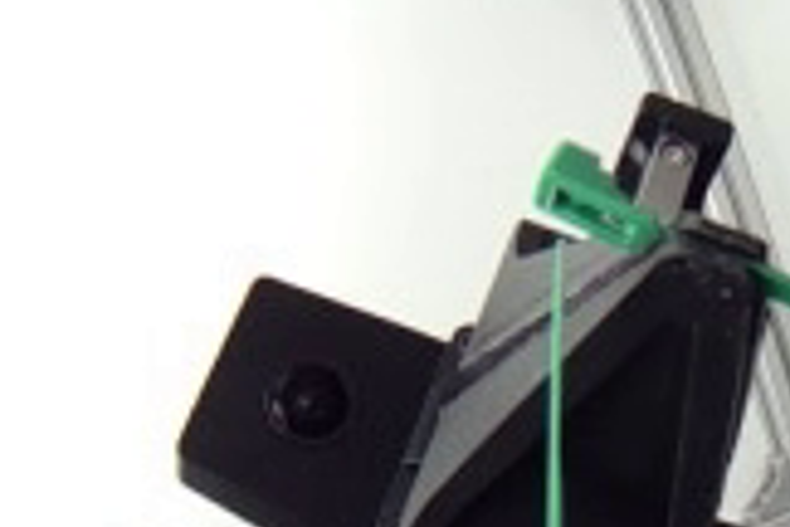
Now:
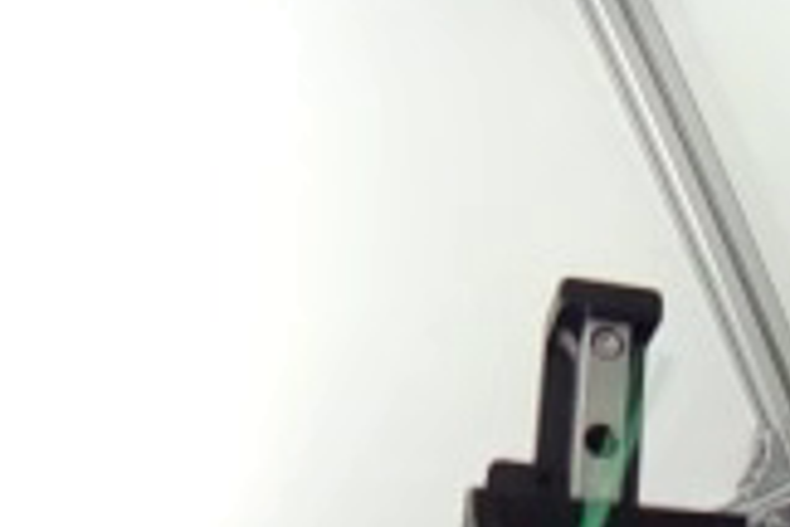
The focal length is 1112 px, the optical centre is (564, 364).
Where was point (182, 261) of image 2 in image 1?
[220, 230]
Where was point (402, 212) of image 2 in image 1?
[440, 206]
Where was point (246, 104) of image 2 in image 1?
[298, 85]
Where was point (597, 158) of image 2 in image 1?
hidden
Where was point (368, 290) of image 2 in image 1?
[399, 278]
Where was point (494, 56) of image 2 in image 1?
[544, 65]
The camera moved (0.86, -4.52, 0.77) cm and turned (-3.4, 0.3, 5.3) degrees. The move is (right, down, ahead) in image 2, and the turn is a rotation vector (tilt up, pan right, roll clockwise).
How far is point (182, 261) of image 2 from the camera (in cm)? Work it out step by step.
In image 1: (220, 230)
Lens distortion: too large to triangulate
Depth by eye ≈ 74.9 cm
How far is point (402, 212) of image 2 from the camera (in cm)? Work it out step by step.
In image 1: (440, 206)
Lens distortion: small
With the camera's turn undone = (440, 206) rotated by (3.4, -0.3, -5.3) degrees = (416, 151)
Shift in y = 151 - 212 = -61 px
Pixels from centre = 151 - 364 = -213 px
Depth = (focal length × move down - pixels from centre × move ahead) / shift = (1112 × (-4.52) - (-213) × 0.77) / (-61) = (-5026.24 - (-164.01)) / (-61) = -4862.23 / (-61) = 79.7 cm
